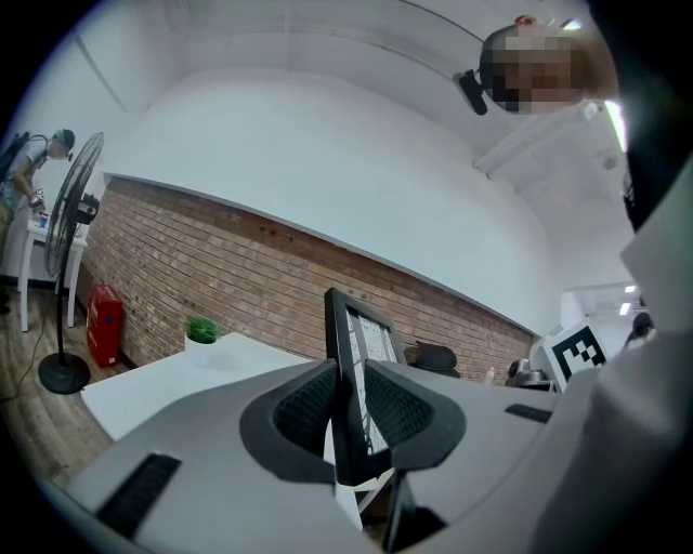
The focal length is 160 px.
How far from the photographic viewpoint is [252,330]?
81.2cm

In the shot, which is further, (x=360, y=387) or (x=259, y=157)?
(x=259, y=157)

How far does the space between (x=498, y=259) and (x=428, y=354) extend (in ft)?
3.51

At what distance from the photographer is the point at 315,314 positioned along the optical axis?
0.90m

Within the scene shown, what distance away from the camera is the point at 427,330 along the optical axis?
3.385ft

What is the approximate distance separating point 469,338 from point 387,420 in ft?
4.79

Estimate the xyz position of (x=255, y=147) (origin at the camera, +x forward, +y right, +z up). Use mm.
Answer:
(780, -586, 826)

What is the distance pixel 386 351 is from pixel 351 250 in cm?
78.0

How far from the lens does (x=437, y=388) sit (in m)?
0.06

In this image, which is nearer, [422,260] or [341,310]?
[341,310]

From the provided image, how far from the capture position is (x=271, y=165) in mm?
793

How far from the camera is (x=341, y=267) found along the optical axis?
3.138 feet

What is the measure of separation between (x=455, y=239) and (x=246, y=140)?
156.7cm

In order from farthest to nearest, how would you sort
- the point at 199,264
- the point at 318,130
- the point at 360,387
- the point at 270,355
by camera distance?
the point at 318,130 → the point at 199,264 → the point at 270,355 → the point at 360,387

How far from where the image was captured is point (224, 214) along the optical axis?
83.8 cm

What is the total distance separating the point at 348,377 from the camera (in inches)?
4.34

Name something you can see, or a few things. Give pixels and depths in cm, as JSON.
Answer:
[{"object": "brick wall", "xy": [216, 271], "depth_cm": 80.1}]

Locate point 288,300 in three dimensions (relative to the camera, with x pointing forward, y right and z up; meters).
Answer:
(0.874, -0.332, -0.119)
